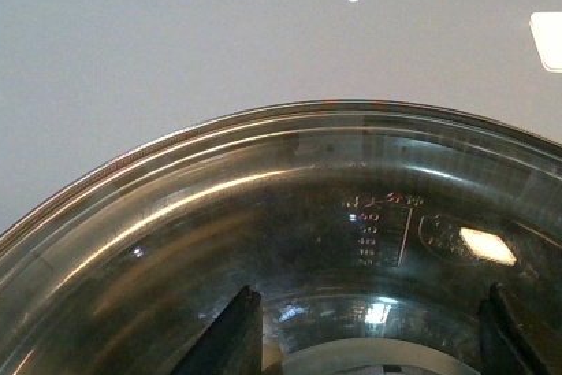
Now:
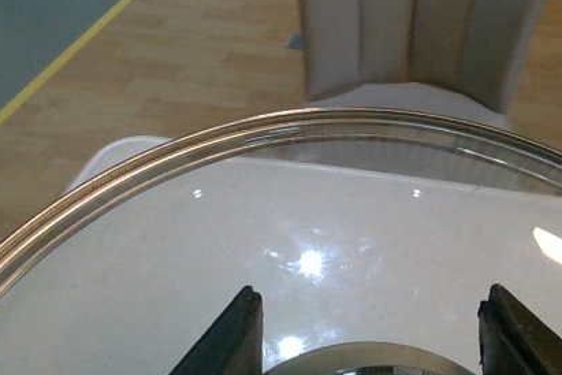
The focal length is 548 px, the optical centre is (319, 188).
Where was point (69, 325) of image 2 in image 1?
out of view
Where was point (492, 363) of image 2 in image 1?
on the gripper
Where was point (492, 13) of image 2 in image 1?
out of view
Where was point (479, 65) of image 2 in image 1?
out of view
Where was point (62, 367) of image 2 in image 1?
out of view
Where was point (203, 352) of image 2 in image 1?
on the gripper
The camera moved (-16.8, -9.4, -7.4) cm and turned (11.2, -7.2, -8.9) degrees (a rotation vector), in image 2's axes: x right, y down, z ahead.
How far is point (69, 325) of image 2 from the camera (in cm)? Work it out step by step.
Same point in image 1: out of view, so can't triangulate
Depth ~ 15.9 cm
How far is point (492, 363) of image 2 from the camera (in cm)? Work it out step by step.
Same point in image 1: it moves with the camera, so can't triangulate
Depth ~ 9.1 cm
